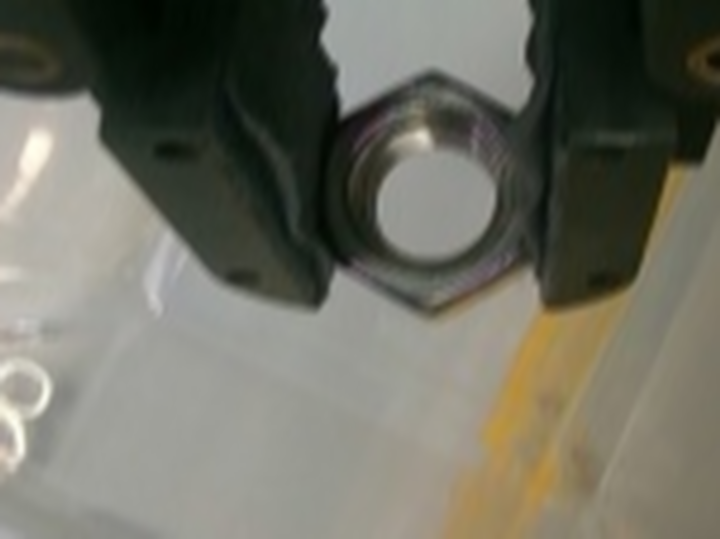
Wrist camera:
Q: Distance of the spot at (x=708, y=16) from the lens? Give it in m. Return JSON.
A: {"estimate_m": 0.070}
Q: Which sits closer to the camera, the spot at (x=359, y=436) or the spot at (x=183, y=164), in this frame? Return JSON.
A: {"estimate": "spot at (x=183, y=164)"}
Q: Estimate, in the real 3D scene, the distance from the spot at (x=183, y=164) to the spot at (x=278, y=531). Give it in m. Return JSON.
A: {"estimate_m": 0.292}
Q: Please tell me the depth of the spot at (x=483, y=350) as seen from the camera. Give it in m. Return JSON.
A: {"estimate_m": 0.358}
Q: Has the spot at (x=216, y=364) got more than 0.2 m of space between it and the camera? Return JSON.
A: {"estimate": true}
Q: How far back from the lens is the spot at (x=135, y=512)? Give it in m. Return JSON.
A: {"estimate_m": 0.370}
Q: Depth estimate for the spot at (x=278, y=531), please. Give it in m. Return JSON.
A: {"estimate_m": 0.365}
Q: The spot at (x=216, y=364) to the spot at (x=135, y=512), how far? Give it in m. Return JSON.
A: {"estimate_m": 0.056}
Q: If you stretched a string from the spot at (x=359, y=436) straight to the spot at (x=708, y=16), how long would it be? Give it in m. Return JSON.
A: {"estimate_m": 0.303}
